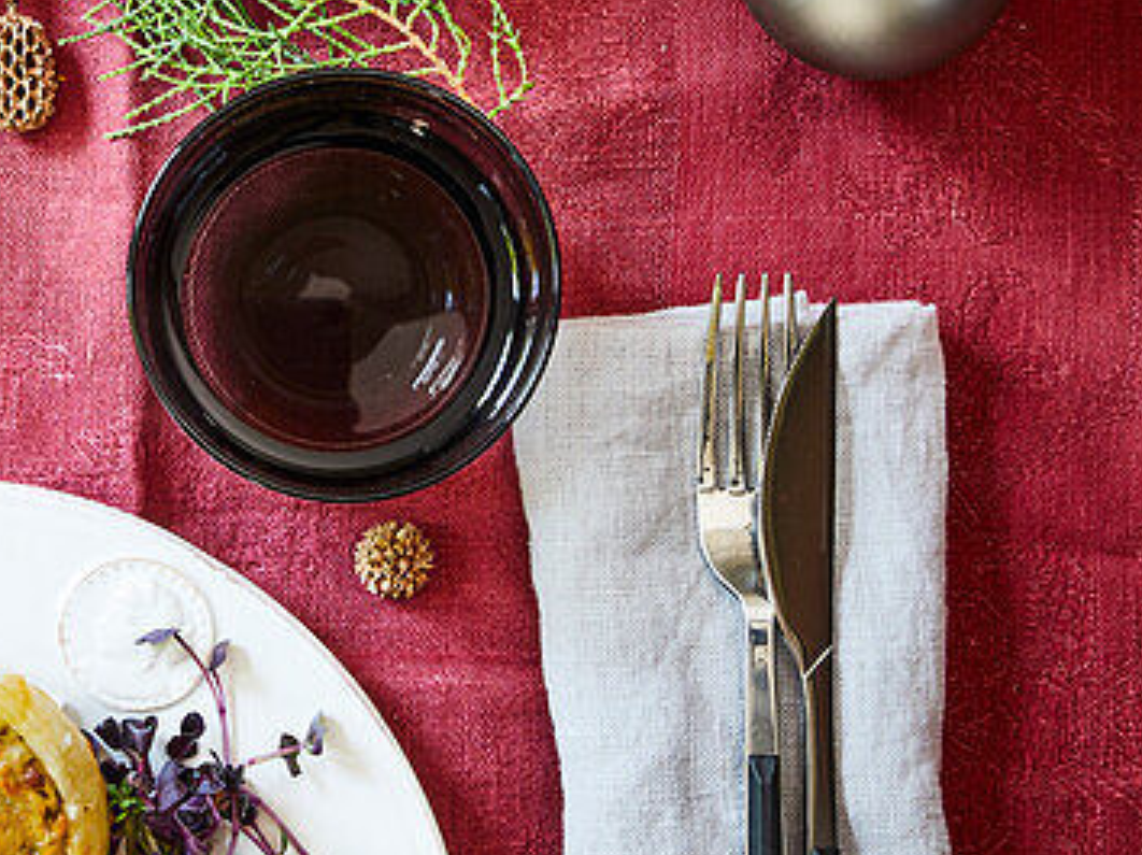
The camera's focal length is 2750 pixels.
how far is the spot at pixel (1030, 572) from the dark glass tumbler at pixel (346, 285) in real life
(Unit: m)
roughly 0.175 meters
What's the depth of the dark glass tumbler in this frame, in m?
roughly 0.544 meters
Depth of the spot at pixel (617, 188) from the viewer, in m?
roughly 0.597 meters
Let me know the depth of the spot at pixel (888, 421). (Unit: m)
roughly 0.584 meters
